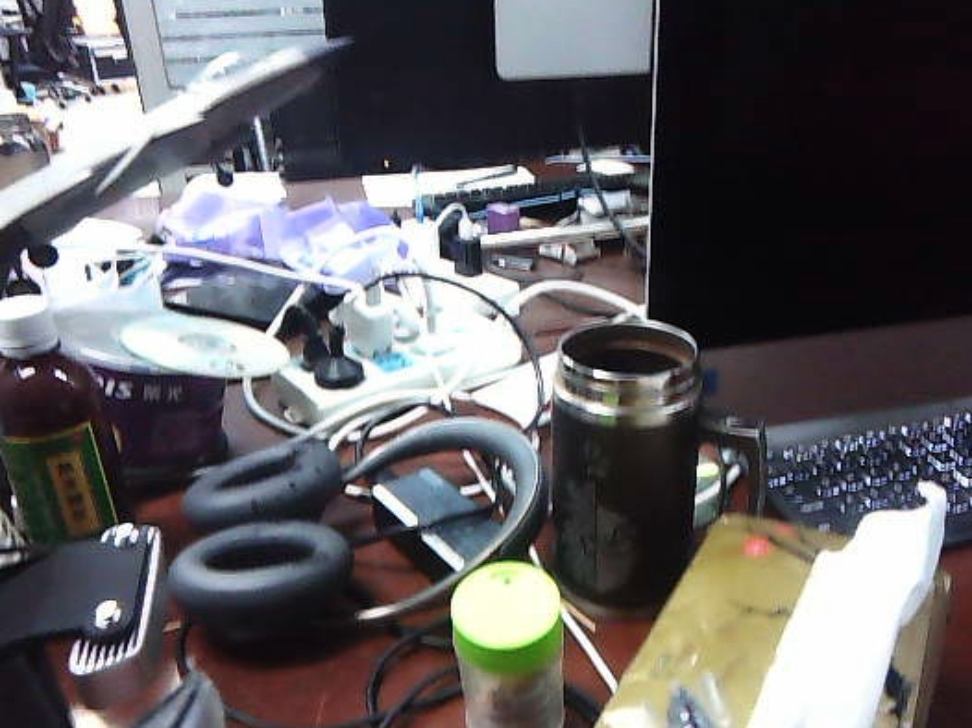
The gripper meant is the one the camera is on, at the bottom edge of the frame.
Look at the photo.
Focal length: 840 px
Distance from the jaw tips to the thermos mug @ (632, 424) along the approach axis? (in m)
Answer:
0.290
do i go right to grab the thermos mug @ (632, 424)?
Answer:
yes
